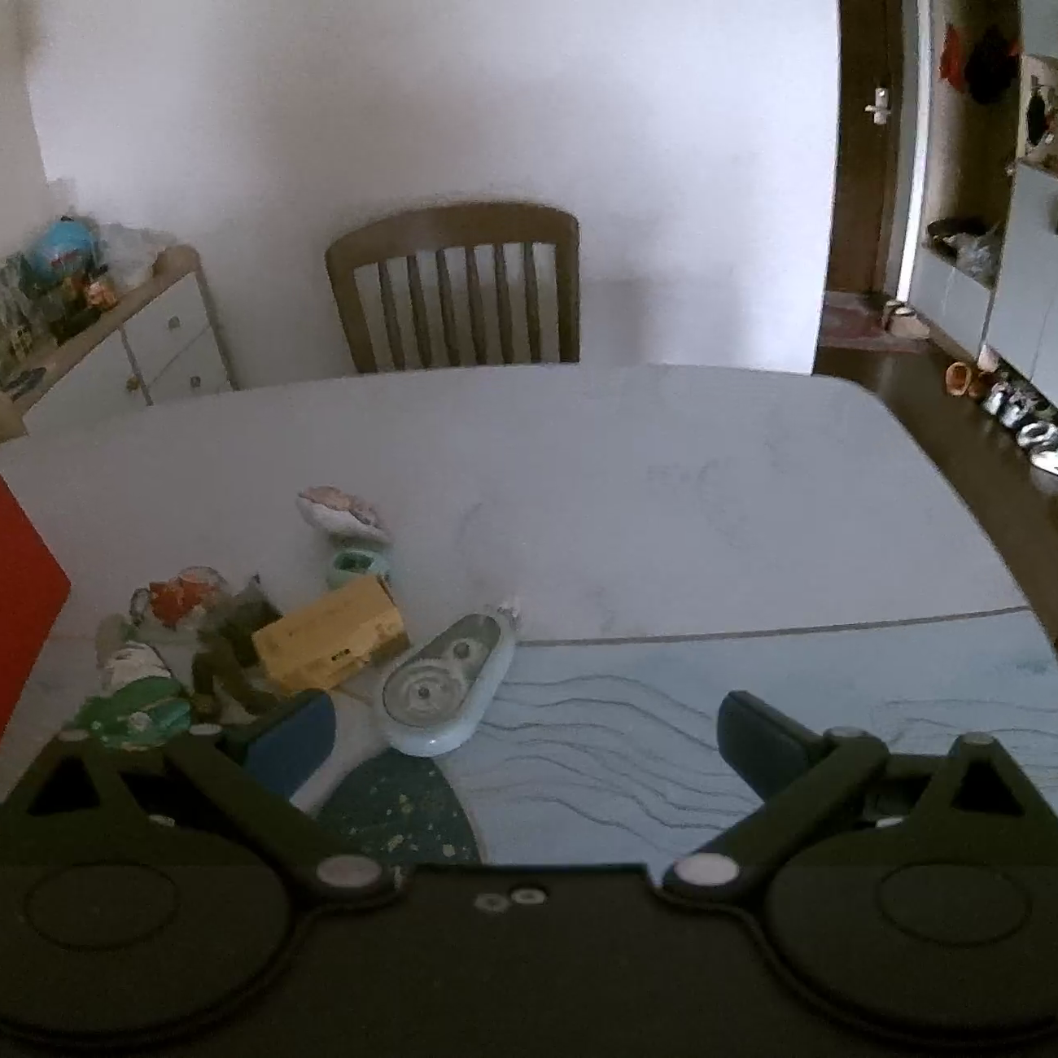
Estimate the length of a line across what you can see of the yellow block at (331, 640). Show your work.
Physical size ≈ 3.9 cm
Edge pixels: (313, 603), (350, 676)
Size in pixels = √((350 - 313)² + (676 - 603)²) = 82 px
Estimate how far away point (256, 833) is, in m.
0.06
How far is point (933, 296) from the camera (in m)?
2.05
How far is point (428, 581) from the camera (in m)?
0.32
